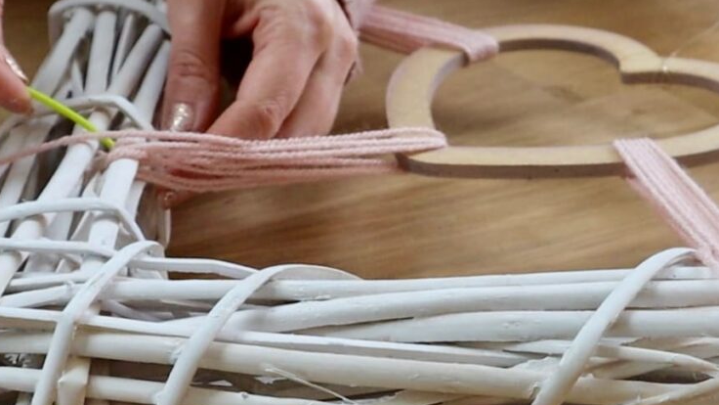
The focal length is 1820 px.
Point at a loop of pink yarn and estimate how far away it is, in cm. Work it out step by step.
Pixel: (267, 158)
Opposite edges: (111, 158), (444, 143)
Size in the image = √((444 - 111)² + (158 - 143)²) = 333 px
Real size ≈ 10.9 cm
Depth = focal length × real size / size in the image = 1820 × 10.9 / 333 = 59.6 cm
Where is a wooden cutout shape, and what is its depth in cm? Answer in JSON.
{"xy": [581, 157], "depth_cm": 60.9}
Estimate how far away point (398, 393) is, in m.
0.496
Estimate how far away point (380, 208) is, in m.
0.624
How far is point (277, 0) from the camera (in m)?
0.616
